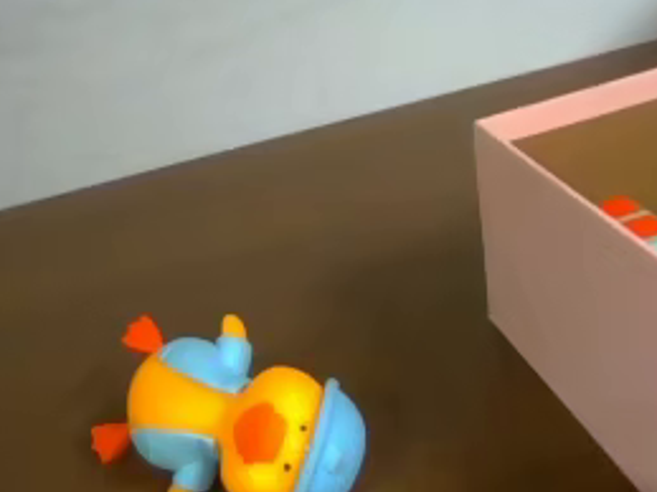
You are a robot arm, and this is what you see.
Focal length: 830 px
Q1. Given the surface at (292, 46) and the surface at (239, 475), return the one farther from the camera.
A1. the surface at (292, 46)

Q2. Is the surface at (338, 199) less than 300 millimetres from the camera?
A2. nope

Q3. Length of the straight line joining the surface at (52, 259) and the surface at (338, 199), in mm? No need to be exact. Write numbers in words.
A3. one hundred eighty-eight millimetres

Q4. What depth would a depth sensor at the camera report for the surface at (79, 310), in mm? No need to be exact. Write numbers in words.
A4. four hundred sixty-four millimetres

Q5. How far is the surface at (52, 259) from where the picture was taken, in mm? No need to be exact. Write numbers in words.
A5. five hundred twenty-one millimetres

